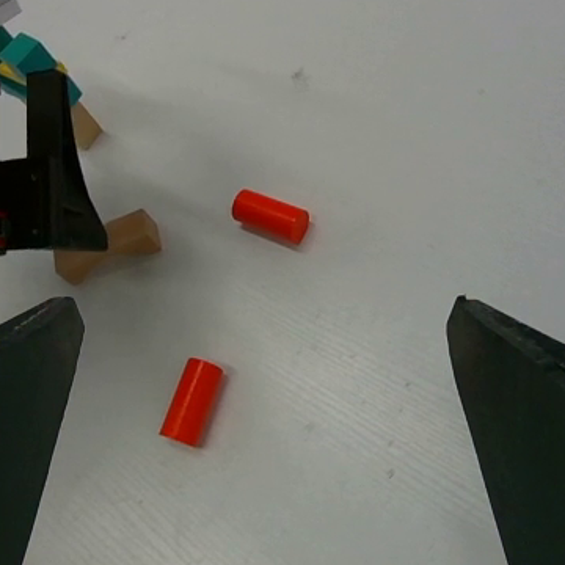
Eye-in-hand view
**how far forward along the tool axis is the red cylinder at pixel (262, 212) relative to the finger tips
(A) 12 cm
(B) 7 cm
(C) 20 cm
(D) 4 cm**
C

